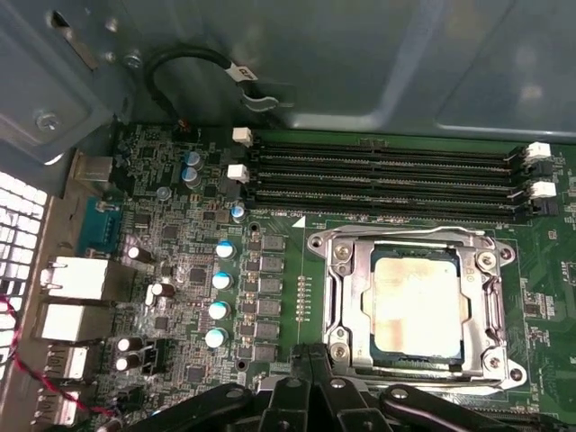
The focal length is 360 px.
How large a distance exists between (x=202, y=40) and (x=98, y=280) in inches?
4.21

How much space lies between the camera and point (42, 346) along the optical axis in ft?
0.490

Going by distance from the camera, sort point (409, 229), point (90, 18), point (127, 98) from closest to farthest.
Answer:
point (90, 18)
point (127, 98)
point (409, 229)

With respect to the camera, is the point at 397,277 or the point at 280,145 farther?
the point at 280,145

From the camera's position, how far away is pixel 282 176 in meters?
0.187

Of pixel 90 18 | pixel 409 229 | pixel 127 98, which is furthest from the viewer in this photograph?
pixel 409 229

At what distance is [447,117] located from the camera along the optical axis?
0.588 feet

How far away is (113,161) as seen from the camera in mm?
169

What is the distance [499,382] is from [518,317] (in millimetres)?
32

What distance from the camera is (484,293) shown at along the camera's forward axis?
166mm

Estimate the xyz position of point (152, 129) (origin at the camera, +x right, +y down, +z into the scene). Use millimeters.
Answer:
(-75, -51, 199)

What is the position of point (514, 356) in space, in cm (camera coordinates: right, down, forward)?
(10.6, 6.4, 16.4)

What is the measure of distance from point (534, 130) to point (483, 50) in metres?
0.077

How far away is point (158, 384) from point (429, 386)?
12.3cm

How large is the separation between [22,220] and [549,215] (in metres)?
0.226

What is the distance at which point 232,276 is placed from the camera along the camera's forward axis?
174mm

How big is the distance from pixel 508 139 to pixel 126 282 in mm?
211

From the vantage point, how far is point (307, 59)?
14.9 cm

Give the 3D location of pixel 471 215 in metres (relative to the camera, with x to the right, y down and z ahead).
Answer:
(0.094, -0.002, 0.180)

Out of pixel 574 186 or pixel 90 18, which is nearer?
pixel 90 18

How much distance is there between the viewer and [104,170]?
0.166 m

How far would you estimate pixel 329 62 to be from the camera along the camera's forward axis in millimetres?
150

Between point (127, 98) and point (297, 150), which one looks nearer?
point (127, 98)
